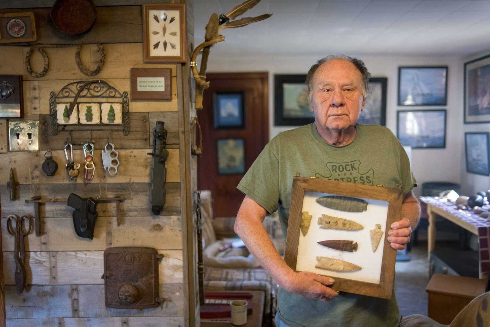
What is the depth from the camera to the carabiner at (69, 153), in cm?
181.2
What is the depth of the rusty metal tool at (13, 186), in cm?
182.2
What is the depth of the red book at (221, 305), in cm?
246.5
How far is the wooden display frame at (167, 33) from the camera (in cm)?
175.5
